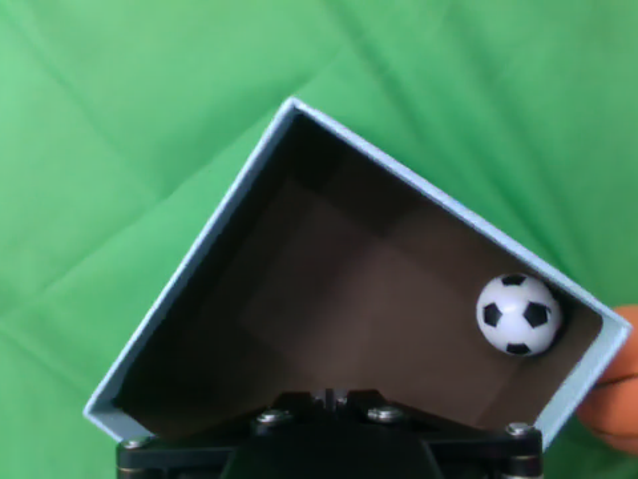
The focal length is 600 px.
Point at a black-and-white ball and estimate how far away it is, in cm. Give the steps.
Location: (517, 310)
Endpoints: (477, 314), (561, 314)
Apparent span = 561 - 477 = 84 px
Physical span ~ 3.4 cm
Depth = focal length * physical span / apparent span = 600 * 3.4 / 84 = 24.3 cm
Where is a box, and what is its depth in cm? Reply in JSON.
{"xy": [340, 264], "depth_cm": 28.8}
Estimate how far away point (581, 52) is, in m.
0.276
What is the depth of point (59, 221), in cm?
30.8
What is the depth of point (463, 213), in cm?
24.5
